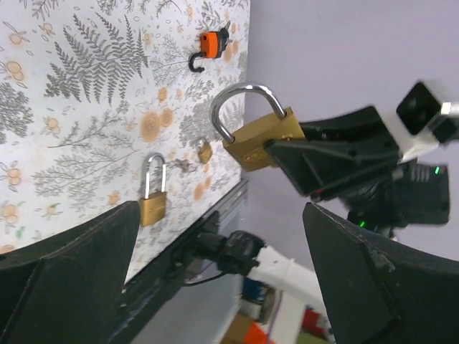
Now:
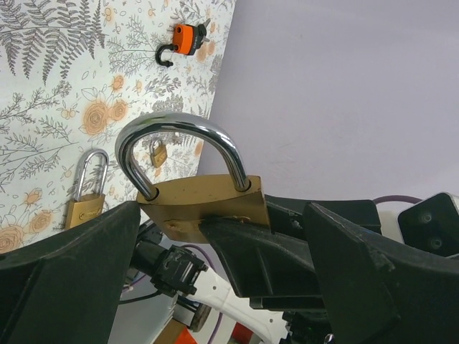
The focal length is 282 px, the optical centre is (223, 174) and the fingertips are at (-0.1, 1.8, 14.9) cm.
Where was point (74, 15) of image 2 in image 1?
[123, 46]
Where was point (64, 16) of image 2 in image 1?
[116, 49]
